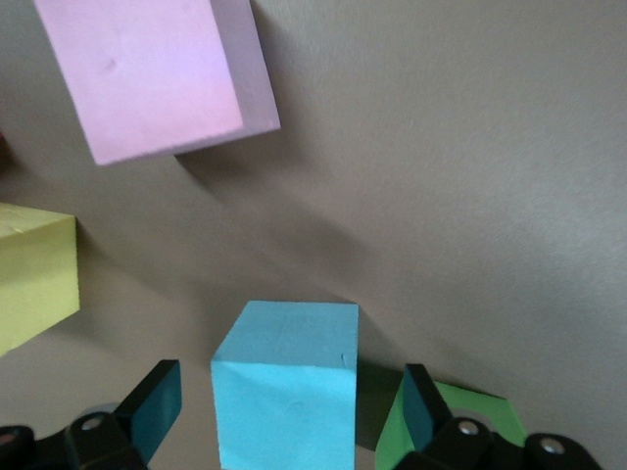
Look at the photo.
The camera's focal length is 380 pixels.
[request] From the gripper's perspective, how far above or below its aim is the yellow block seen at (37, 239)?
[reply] Up by 6.0 centimeters.
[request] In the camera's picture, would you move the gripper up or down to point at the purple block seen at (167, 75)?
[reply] Up.
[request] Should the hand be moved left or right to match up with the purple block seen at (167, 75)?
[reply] Left.
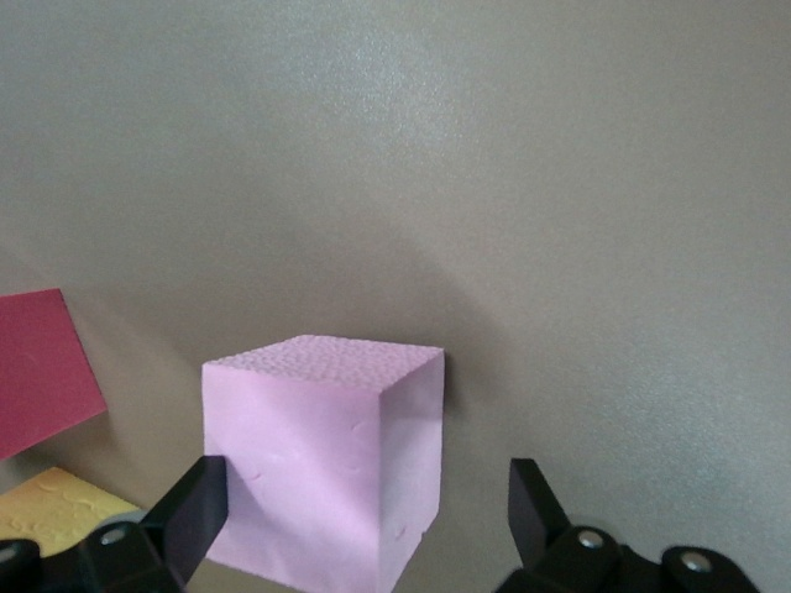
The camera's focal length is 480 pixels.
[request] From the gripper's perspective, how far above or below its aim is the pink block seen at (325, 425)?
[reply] Up by 3.0 centimeters.
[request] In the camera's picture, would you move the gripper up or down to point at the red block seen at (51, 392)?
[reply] Up.
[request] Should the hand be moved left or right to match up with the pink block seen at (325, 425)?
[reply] Left.
